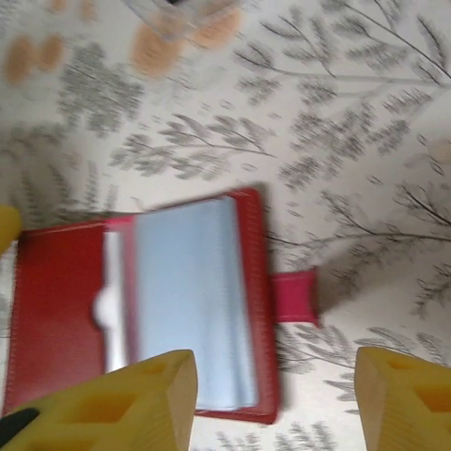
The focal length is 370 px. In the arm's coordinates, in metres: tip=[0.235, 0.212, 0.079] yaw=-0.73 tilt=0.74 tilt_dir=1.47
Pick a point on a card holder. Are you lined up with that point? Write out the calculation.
Card holder: at (157, 310)
Going straight down, the gripper lands at: (349, 330)
Offset right in the picture ≈ -0.100 m
Offset up in the picture ≈ 0.006 m
Picture right, in the arm's axes = (cos(yaw), sin(yaw)) = (cos(-0.73), sin(-0.73)) = (0.745, -0.667)
Picture up, in the arm's axes = (-sin(yaw), cos(yaw)) = (0.667, 0.745)
Move = offset right × picture right + offset up × picture up = -0.100 × (0.745, -0.667) + 0.006 × (0.667, 0.745) = (-0.070, 0.071) m
Goal = tip + move = (0.235, 0.212) + (-0.070, 0.071) = (0.165, 0.283) m
Length of the move = √((-0.070)² + 0.071²) = 0.100 m
Lined up (within 0.02 m)? 0.100 ≥ 0.02, so no
